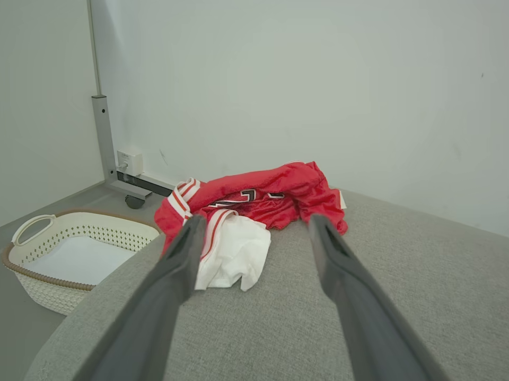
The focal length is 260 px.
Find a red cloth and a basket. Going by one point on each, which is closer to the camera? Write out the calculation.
Red cloth: pixel (278, 194), depth: about 34.7 cm
Basket: pixel (113, 229), depth: about 67.7 cm
Comparison: 34.7 < 67.7
Closer: red cloth
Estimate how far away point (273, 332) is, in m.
0.218
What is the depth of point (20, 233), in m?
0.545
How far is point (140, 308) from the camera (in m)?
0.063
